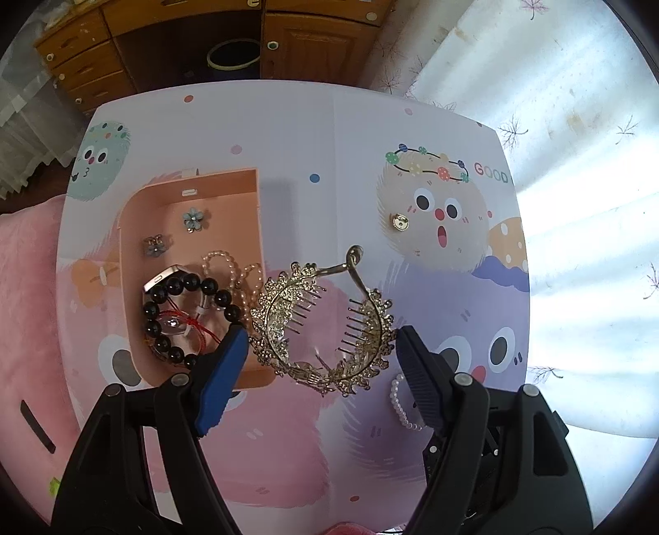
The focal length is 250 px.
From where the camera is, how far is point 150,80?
0.654m

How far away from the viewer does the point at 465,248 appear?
0.941ft

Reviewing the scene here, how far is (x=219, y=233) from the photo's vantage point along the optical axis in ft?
0.759

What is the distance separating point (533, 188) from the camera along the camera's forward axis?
291 millimetres

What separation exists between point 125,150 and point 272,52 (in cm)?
64.7

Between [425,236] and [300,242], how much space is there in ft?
0.474

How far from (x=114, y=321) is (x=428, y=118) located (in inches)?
18.95

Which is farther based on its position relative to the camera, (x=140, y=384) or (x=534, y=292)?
(x=534, y=292)

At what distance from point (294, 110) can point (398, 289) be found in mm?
242

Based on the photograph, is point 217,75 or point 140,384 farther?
point 217,75

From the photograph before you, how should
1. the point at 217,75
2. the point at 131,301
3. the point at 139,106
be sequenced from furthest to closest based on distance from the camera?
the point at 217,75
the point at 139,106
the point at 131,301

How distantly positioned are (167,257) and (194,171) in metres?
0.095

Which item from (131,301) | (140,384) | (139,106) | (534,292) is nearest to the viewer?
(131,301)

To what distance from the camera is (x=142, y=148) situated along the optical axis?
22.6cm

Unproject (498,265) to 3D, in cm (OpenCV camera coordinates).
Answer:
(24.8, 1.0, 29.7)

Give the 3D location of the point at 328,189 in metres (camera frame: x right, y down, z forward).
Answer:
(0.006, -0.073, 0.261)

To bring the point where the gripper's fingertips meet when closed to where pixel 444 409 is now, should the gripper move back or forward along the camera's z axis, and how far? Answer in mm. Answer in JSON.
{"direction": "back", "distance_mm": 70}

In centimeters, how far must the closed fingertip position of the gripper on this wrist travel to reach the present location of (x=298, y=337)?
11.4

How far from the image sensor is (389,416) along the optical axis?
23.9 centimetres

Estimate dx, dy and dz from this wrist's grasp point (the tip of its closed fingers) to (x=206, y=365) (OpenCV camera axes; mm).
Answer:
(-43, 5, -50)

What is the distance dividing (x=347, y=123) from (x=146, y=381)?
0.347 m

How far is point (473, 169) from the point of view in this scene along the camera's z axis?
31.2cm

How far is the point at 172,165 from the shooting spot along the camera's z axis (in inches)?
9.10

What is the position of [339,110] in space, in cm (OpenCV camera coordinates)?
(2.0, -18.6, 28.0)

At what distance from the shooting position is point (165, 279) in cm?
19.2

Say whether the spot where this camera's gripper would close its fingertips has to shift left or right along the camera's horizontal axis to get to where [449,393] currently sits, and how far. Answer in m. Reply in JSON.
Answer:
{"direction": "right", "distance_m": 0.041}

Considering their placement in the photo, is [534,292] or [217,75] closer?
[534,292]
